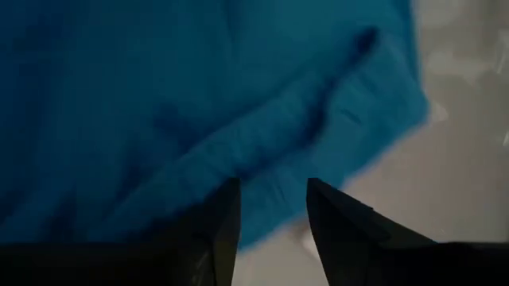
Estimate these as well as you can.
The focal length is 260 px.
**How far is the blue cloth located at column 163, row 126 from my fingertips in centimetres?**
The blue cloth is 7.1 centimeters away.

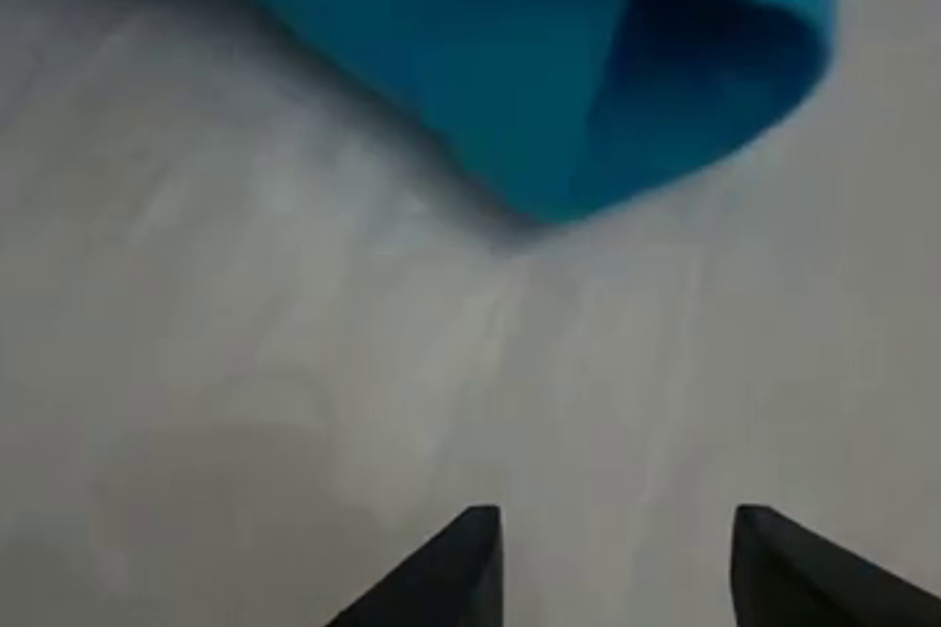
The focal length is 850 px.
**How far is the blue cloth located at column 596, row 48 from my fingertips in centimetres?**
The blue cloth is 9.1 centimeters away.

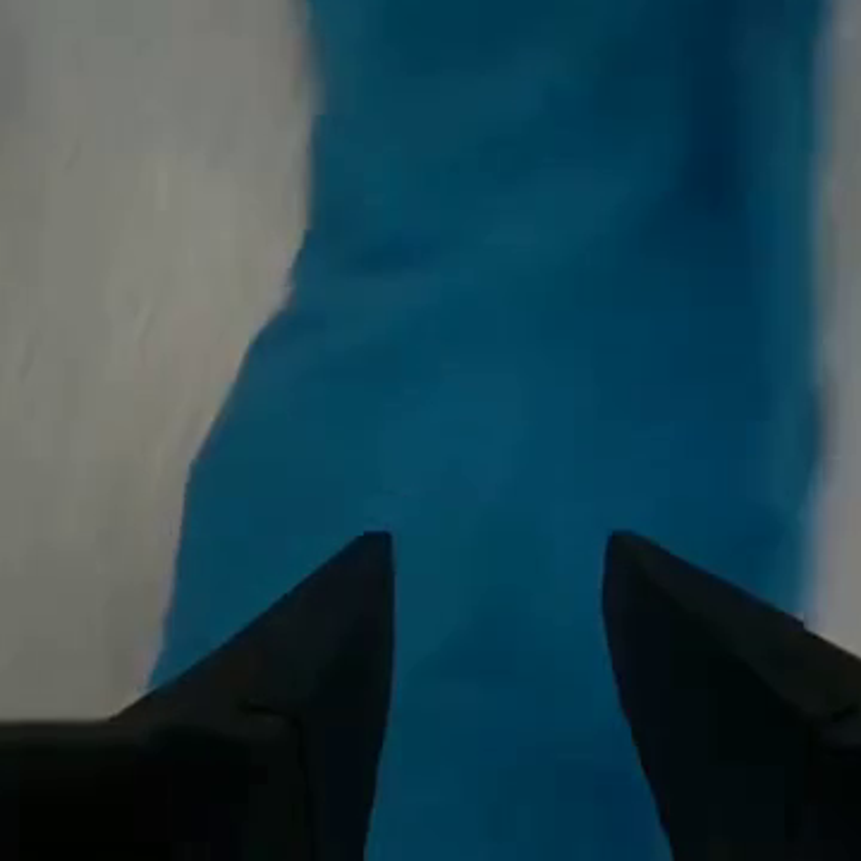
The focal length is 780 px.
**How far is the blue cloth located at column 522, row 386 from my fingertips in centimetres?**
The blue cloth is 8.3 centimeters away.

